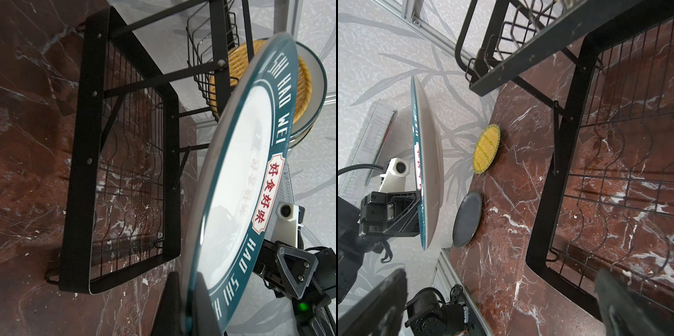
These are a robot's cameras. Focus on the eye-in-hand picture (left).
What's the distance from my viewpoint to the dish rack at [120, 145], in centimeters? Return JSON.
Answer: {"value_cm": 44.0}
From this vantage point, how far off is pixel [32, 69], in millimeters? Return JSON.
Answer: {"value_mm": 291}
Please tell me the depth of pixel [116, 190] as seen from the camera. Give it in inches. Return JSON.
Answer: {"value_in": 16.3}
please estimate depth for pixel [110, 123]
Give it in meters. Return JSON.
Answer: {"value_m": 0.289}
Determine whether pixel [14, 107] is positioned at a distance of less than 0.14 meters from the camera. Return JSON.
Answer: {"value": false}
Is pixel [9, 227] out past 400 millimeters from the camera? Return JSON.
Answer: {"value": false}
